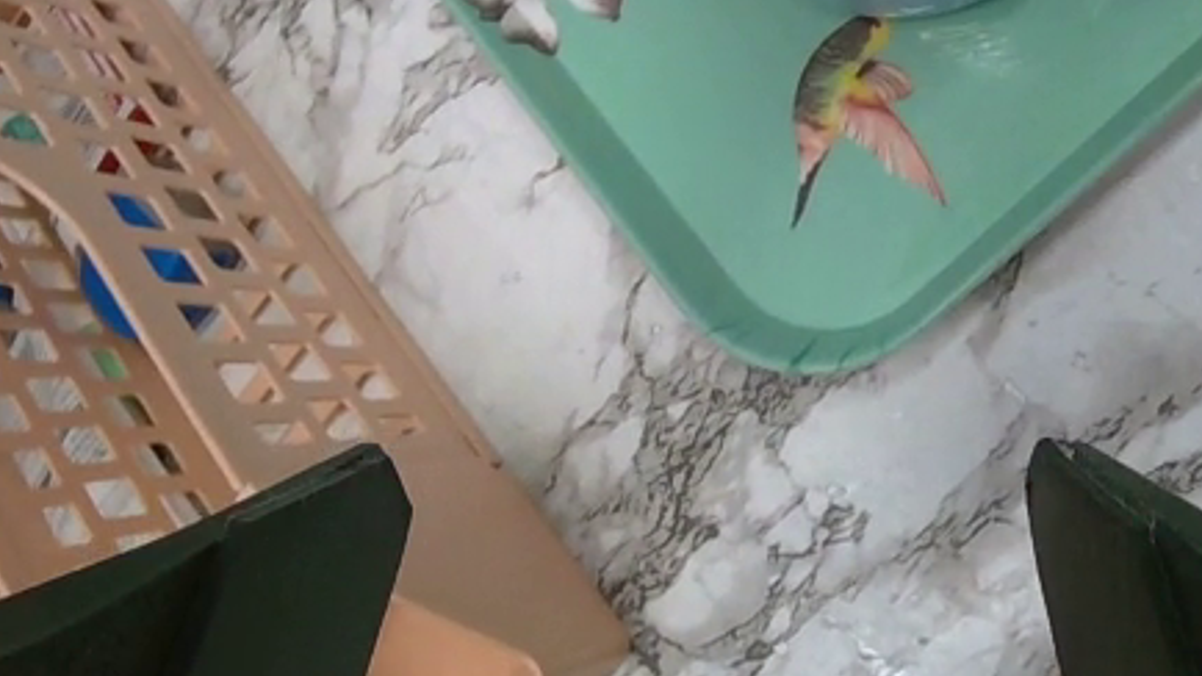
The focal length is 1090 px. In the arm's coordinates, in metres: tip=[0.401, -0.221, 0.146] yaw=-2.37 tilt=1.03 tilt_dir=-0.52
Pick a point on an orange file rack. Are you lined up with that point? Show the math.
Orange file rack: at (37, 289)
Going straight down, the gripper lands at: (947, 448)
Error right in the picture ≈ -0.291 m
Error up in the picture ≈ 0.050 m
Picture right, in the arm's axes = (cos(yaw), sin(yaw)) = (cos(-2.37), sin(-2.37)) = (-0.717, -0.697)
Picture up, in the arm's axes = (-sin(yaw), cos(yaw)) = (0.697, -0.717)
Move = error right × picture right + error up × picture up = -0.291 × (-0.717, -0.697) + 0.050 × (0.697, -0.717) = (0.243, 0.167) m
New position = tip + move = (0.401, -0.221) + (0.243, 0.167) = (0.644, -0.054) m
Distance to move = √(0.243² + 0.167²) = 0.295 m
Lined up (within 0.02 m)? 0.295 ≥ 0.02, so no
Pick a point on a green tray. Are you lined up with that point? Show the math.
Green tray: at (702, 126)
Going straight down, the gripper lands at: (947, 448)
Error right in the picture ≈ -0.063 m
Error up in the picture ≈ 0.085 m
Picture right, in the arm's axes = (cos(yaw), sin(yaw)) = (cos(-2.37), sin(-2.37)) = (-0.717, -0.697)
Picture up, in the arm's axes = (-sin(yaw), cos(yaw)) = (0.697, -0.717)
Move = error right × picture right + error up × picture up = -0.063 × (-0.717, -0.697) + 0.085 × (0.697, -0.717) = (0.104, -0.017) m
New position = tip + move = (0.401, -0.221) + (0.104, -0.017) = (0.505, -0.238) m
Distance to move = √(0.104² + (-0.017)²) = 0.105 m
Lined up (within 0.02 m)? 0.105 ≥ 0.02, so no
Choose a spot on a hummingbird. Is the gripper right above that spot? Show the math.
Hummingbird: at (854, 109)
Going straight down, the gripper lands at: (947, 448)
Error right in the picture ≈ -0.020 m
Error up in the picture ≈ 0.085 m
Picture right, in the arm's axes = (cos(yaw), sin(yaw)) = (cos(-2.37), sin(-2.37)) = (-0.717, -0.697)
Picture up, in the arm's axes = (-sin(yaw), cos(yaw)) = (0.697, -0.717)
Move = error right × picture right + error up × picture up = -0.020 × (-0.717, -0.697) + 0.085 × (0.697, -0.717) = (0.074, -0.047) m
New position = tip + move = (0.401, -0.221) + (0.074, -0.047) = (0.475, -0.268) m
Distance to move = √(0.074² + (-0.047)²) = 0.088 m
Lined up (within 0.02 m)? 0.088 ≥ 0.02, so no
